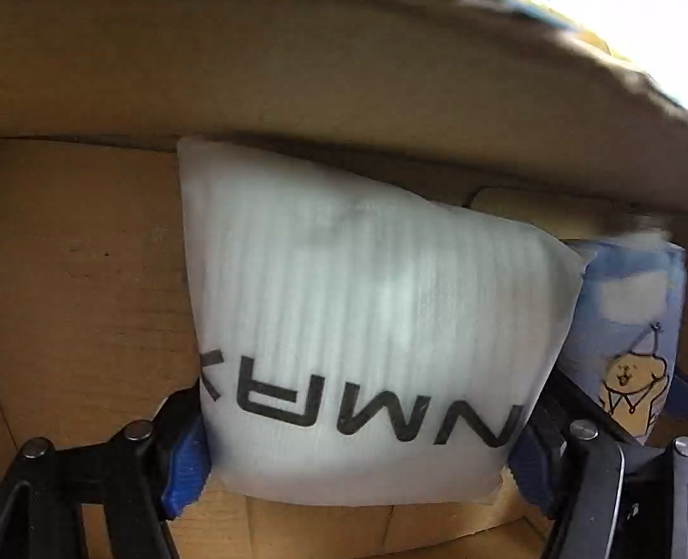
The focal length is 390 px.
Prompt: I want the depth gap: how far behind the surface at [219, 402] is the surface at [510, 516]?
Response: 143 mm

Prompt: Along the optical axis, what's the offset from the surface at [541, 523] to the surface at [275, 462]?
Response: -128 mm

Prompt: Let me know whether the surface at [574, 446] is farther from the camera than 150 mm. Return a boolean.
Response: false

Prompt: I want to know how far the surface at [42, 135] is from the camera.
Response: 93 mm

